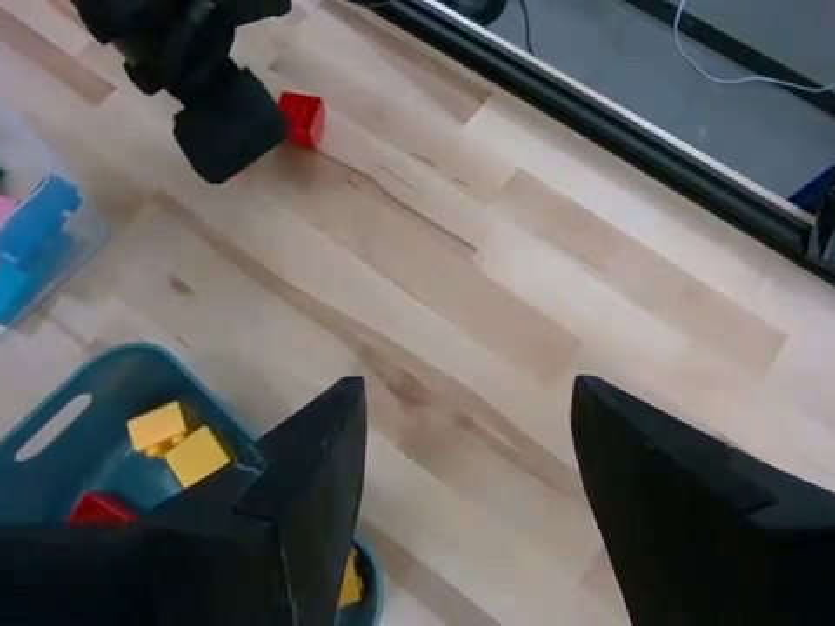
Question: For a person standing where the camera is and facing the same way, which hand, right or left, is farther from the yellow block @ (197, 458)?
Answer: Right

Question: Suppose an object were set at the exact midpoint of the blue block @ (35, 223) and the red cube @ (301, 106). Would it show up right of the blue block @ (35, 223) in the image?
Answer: Yes

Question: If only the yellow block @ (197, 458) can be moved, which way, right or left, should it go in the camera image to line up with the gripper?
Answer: Right

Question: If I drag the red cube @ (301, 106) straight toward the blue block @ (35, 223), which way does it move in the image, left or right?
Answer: Left

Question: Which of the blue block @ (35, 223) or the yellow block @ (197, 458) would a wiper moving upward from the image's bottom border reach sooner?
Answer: The yellow block

